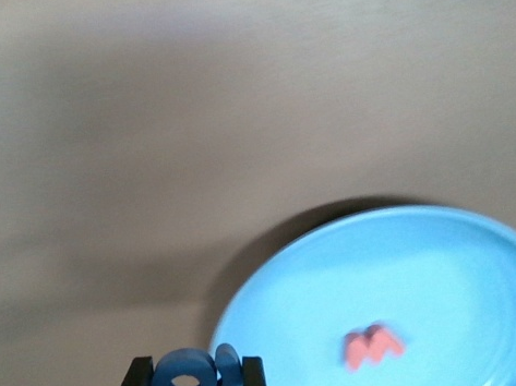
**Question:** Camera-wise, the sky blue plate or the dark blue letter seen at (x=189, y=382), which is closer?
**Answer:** the dark blue letter

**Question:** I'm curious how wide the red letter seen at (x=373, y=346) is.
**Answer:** 2.2 cm

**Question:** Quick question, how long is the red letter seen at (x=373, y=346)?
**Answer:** 3.2 cm

